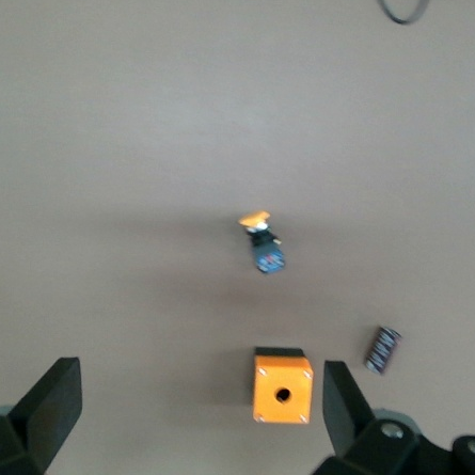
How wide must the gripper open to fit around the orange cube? 78 millimetres
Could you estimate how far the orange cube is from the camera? 545 millimetres
